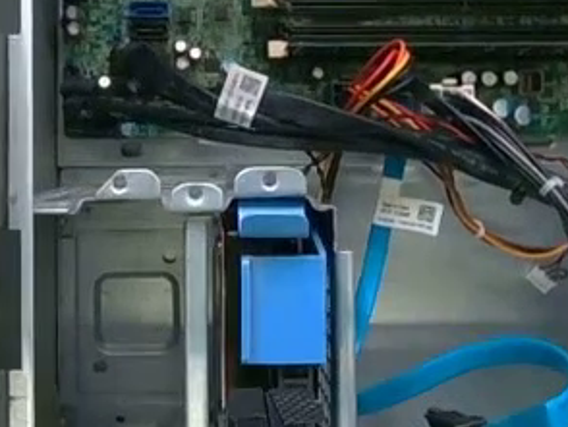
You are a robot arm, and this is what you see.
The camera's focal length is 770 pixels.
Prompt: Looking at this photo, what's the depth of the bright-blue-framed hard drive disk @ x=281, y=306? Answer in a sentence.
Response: Seen from the camera, the bright-blue-framed hard drive disk @ x=281, y=306 lies at a depth of 189 mm.

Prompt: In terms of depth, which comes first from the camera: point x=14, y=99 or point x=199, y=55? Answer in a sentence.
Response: In the depth comparison of point x=14, y=99 and point x=199, y=55, the closer one is point x=14, y=99.

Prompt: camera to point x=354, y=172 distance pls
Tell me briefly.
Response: Point x=354, y=172 has a depth from the camera of 339 mm.

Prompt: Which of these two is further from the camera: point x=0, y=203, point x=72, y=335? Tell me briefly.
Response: For point x=0, y=203 versus point x=72, y=335, the deeper object is point x=72, y=335.

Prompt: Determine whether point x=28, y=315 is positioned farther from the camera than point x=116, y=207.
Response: no

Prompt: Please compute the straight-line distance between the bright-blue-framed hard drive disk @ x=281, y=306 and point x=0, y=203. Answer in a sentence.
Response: The distance separating the bright-blue-framed hard drive disk @ x=281, y=306 and point x=0, y=203 is roughly 70 mm.

